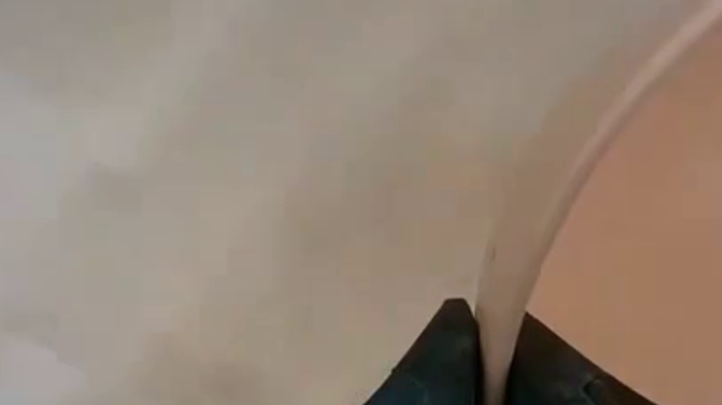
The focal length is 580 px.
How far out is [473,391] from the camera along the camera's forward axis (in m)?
0.072

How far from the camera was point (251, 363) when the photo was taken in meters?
0.301

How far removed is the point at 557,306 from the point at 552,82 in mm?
219

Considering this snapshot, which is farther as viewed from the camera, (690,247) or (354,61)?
(354,61)

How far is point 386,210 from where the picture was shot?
0.995ft

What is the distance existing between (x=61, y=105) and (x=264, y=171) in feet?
0.315

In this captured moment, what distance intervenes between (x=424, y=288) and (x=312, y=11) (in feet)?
0.501

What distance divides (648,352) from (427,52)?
8.32 inches

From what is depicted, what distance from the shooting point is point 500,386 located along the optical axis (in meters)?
0.083

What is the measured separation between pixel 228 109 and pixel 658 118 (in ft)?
0.733

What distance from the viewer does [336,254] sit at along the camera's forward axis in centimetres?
30.2

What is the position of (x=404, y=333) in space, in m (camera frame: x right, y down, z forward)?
(0.024, 0.070, 0.307)

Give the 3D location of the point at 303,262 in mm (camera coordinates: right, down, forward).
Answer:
(-29, 31, 301)

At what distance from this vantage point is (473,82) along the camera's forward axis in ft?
0.997

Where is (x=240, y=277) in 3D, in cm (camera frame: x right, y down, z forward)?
(-5.9, 3.9, 29.9)

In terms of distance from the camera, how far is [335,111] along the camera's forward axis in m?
0.299

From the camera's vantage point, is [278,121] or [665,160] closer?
[665,160]

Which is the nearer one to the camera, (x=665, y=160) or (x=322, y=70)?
(x=665, y=160)

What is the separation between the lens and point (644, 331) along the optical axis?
124mm

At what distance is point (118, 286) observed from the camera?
294 mm
